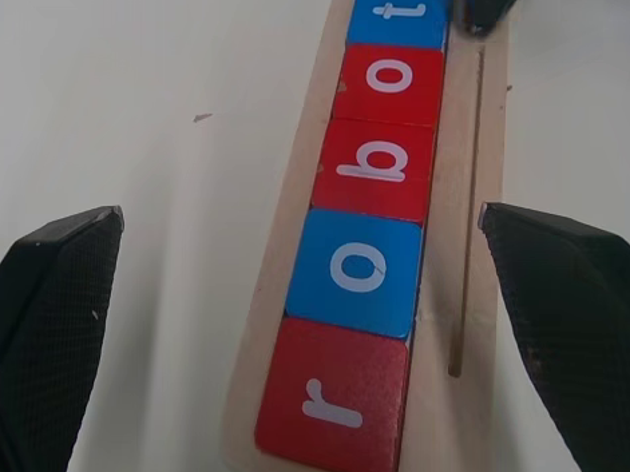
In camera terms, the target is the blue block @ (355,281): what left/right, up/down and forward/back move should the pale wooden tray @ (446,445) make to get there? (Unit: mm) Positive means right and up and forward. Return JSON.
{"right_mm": -16, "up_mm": 31, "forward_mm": 15}

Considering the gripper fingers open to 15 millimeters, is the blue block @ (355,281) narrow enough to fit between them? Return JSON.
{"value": false}

